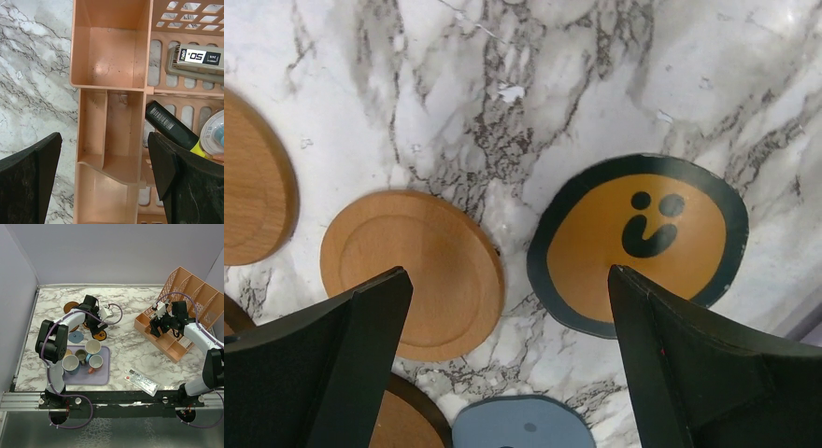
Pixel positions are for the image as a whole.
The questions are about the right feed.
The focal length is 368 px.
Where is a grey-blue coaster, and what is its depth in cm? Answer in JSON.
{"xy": [519, 424], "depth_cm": 20.2}
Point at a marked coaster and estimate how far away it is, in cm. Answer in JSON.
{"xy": [639, 244], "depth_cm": 15.3}
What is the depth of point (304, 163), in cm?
16.3
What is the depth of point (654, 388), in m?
0.10
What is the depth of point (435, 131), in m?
0.15
